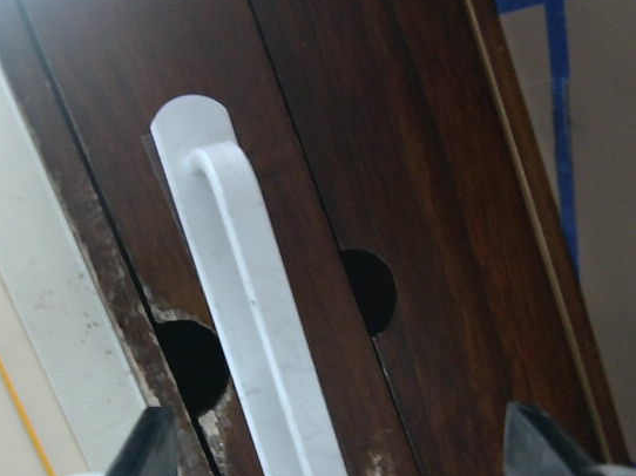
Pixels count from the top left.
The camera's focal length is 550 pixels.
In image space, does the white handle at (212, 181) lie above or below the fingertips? above
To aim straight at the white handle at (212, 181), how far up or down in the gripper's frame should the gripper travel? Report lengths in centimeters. 6.3 centimeters up
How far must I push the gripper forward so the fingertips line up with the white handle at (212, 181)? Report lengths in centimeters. 3.0 centimeters
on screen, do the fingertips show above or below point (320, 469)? above
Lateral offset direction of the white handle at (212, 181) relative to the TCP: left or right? left
